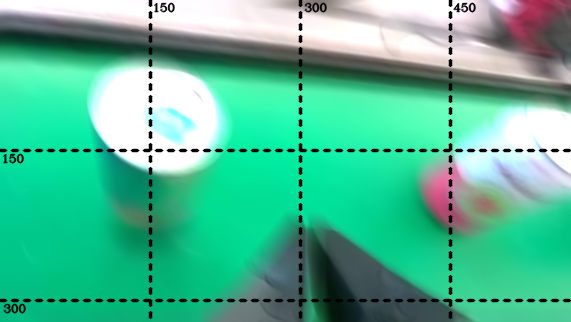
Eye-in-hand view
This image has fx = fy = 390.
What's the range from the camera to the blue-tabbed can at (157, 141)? About 16 cm.
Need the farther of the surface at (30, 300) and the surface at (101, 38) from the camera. The surface at (101, 38).
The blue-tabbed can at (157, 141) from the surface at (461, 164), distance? About 25 cm.
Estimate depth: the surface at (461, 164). About 31 cm.
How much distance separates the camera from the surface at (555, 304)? About 36 cm.
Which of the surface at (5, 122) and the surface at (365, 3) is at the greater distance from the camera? The surface at (365, 3).
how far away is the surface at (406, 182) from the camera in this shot About 36 cm.
